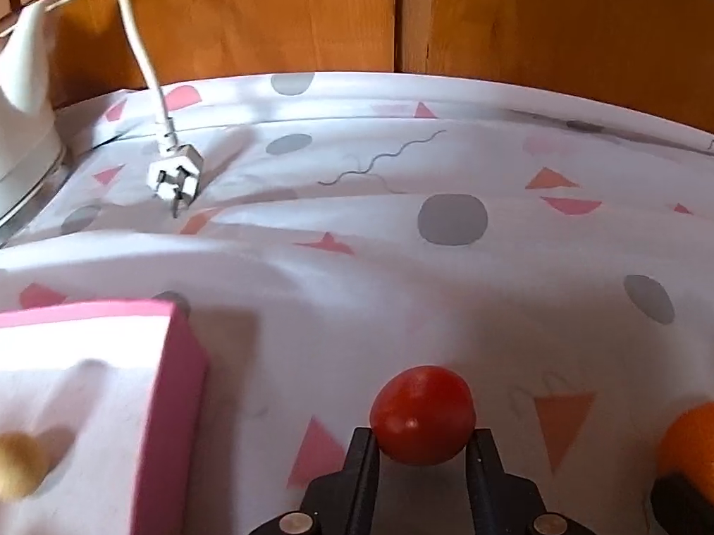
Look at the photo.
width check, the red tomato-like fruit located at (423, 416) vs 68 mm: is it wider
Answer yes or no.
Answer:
no
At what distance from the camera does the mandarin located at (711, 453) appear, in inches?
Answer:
4.4 in
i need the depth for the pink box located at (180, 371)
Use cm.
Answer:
12.2 cm
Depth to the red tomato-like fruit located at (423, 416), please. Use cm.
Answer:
11.3 cm
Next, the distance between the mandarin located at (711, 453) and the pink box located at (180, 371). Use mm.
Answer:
171 mm
